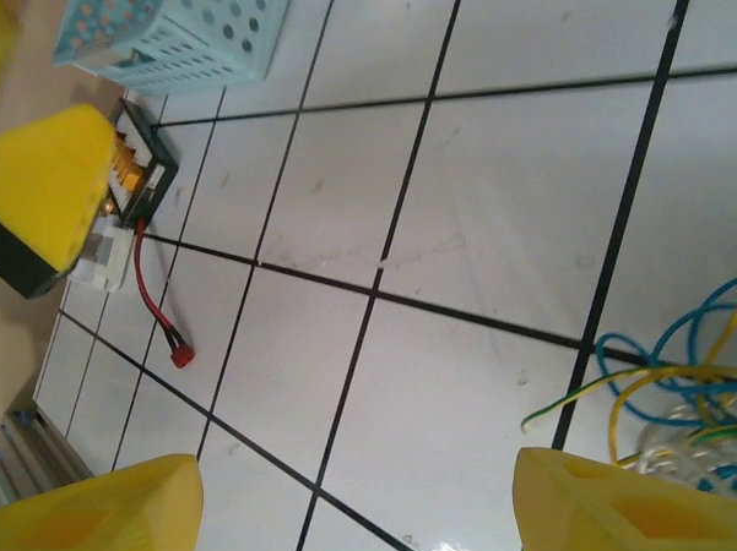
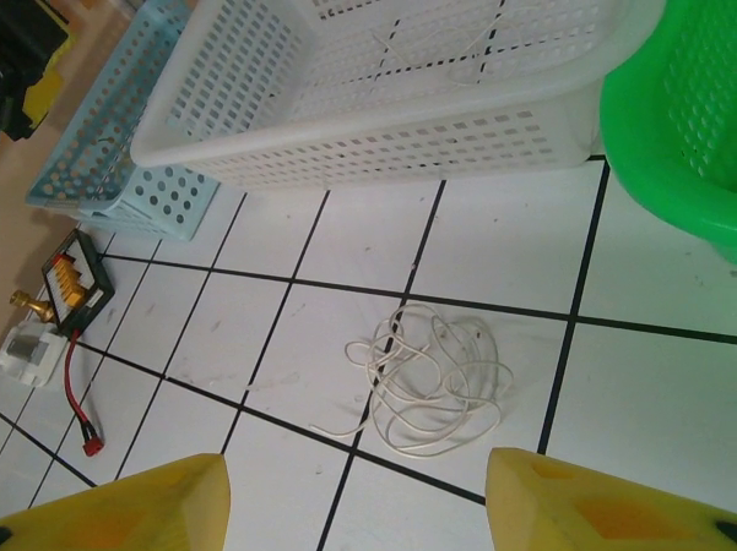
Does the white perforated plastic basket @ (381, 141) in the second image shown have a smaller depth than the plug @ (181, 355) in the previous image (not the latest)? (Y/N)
Y
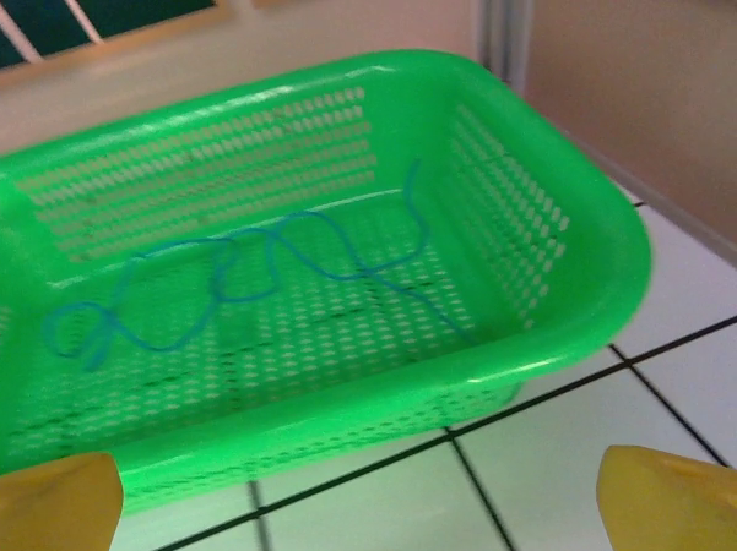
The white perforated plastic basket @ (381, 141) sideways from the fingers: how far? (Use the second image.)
1.8 centimetres right
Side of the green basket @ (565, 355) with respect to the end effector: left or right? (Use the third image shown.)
right
